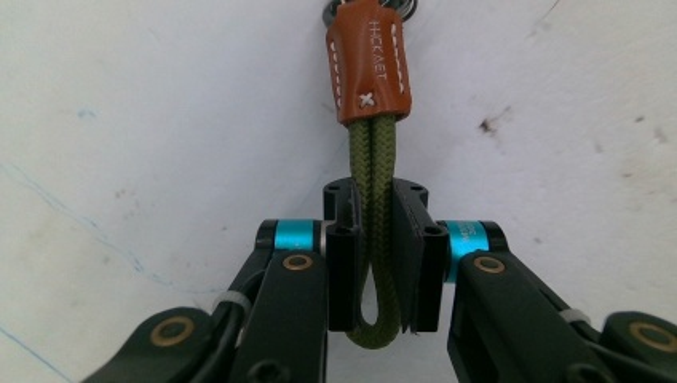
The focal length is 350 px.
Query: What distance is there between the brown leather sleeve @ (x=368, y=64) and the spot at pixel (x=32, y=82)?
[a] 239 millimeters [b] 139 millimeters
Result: b
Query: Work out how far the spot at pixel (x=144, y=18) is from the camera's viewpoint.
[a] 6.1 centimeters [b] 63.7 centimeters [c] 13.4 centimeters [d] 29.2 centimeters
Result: c
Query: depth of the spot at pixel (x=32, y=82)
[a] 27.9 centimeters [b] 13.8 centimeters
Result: b
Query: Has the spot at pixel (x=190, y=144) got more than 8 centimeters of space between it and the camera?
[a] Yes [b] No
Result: a
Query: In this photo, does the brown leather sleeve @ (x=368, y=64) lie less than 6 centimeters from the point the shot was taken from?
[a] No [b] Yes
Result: a
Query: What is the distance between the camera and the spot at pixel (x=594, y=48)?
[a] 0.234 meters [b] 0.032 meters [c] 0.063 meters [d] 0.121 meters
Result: d
